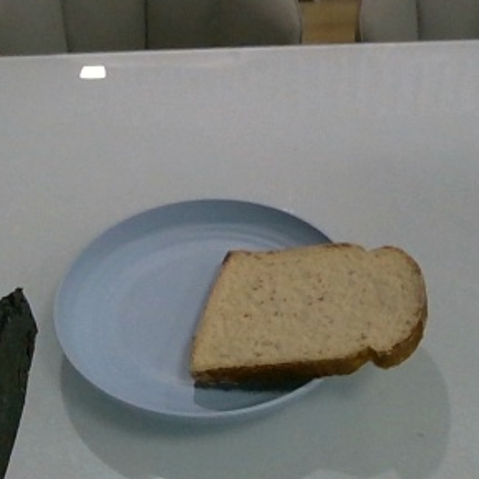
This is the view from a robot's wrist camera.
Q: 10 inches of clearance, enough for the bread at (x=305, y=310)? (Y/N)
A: Y
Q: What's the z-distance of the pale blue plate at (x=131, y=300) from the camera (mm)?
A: Approx. 452 millimeters
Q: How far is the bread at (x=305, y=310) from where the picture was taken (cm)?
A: Approx. 39.9 centimeters
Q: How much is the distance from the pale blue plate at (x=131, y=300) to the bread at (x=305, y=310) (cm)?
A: Approx. 12.4 centimeters
